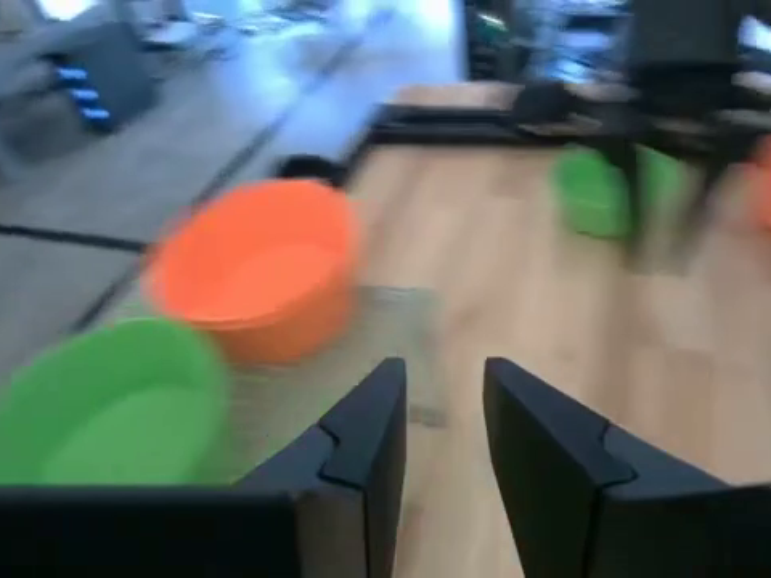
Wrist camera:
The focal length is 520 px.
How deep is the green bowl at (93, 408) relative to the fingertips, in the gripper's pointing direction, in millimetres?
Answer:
130
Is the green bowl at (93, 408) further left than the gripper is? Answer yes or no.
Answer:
Yes
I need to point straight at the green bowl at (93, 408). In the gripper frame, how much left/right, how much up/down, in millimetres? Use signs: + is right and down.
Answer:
(-167, 89)
